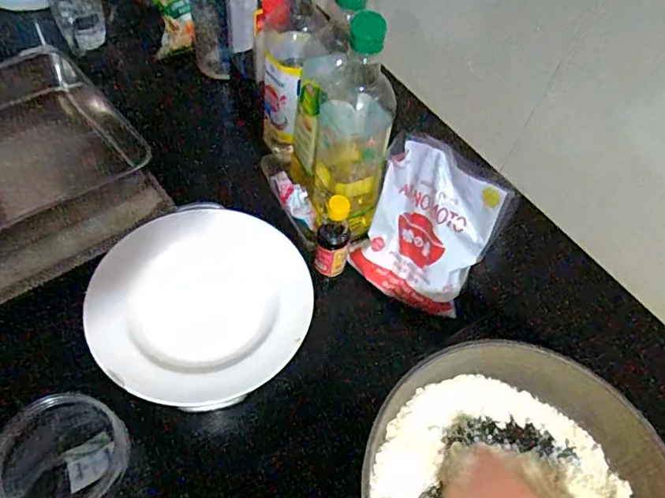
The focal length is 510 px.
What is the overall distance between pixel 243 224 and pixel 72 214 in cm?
24.3

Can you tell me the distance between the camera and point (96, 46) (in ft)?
2.999

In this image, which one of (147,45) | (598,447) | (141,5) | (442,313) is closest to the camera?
(598,447)

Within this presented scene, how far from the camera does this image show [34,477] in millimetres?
490

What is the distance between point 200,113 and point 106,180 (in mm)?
338

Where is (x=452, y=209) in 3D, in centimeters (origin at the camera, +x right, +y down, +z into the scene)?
(13.3, -4.3, 56.8)

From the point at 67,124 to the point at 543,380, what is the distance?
2.479ft

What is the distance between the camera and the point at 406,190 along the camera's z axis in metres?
0.611

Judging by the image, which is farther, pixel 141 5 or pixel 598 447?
pixel 141 5

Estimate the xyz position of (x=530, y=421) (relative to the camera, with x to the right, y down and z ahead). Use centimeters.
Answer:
(17.5, 15.3, 45.3)

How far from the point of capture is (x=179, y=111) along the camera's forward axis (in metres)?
0.963

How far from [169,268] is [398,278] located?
275 mm

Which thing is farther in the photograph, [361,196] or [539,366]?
[361,196]

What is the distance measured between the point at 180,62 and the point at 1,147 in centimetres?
31.8

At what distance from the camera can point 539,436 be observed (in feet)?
1.469

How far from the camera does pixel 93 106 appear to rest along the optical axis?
2.559 feet

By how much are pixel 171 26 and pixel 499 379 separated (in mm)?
749

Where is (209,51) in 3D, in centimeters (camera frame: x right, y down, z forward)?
(-20.7, -33.2, 86.2)

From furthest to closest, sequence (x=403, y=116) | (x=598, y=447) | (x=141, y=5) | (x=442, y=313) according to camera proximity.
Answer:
1. (x=141, y=5)
2. (x=442, y=313)
3. (x=403, y=116)
4. (x=598, y=447)

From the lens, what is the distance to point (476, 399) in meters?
0.456

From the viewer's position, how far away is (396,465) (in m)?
0.404

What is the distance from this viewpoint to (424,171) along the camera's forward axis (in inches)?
22.93
